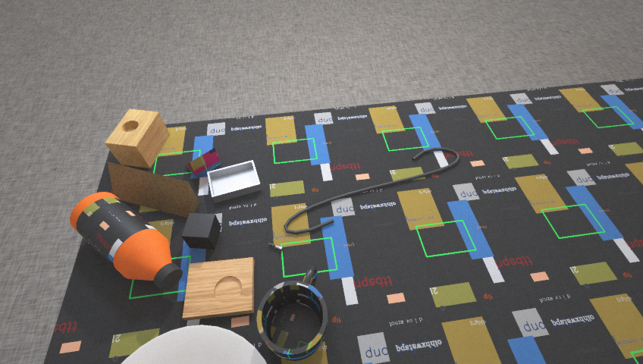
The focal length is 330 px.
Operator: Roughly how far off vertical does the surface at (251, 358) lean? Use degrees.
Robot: 62°
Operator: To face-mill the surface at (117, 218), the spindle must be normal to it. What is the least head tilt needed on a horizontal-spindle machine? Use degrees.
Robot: 72°
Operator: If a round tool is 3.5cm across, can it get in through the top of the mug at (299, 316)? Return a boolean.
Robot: true
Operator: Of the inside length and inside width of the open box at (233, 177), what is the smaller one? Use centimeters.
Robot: 4.5cm
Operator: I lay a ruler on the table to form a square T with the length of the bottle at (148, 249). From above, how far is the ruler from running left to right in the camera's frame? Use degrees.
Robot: 54°
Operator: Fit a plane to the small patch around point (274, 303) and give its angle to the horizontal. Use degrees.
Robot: 88°
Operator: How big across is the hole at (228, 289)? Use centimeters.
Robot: 3.4cm
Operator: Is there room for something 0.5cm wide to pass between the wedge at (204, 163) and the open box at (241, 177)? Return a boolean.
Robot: true
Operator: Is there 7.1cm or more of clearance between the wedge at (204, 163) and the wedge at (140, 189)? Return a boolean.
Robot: false
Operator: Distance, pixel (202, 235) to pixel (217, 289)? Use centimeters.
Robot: 7.1cm
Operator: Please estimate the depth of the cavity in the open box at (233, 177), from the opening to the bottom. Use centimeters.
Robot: 1.4cm
